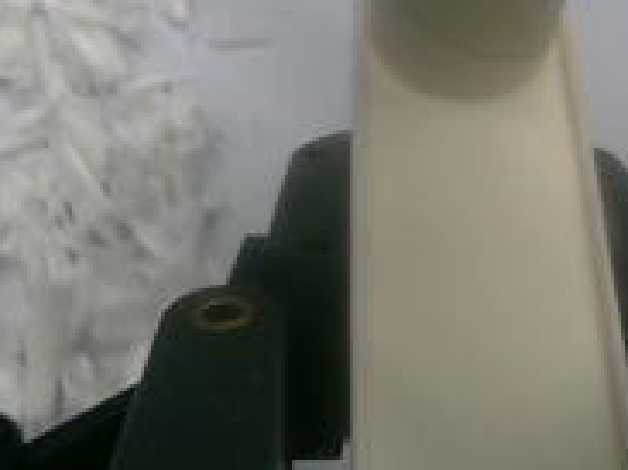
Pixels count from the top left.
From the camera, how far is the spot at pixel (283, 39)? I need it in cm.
25.7
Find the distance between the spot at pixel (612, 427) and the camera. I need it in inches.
2.8
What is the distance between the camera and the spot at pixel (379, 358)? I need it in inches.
3.0
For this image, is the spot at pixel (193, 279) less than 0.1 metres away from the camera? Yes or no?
No
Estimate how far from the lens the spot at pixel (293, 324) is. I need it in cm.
8.1
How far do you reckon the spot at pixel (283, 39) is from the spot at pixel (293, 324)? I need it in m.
0.193
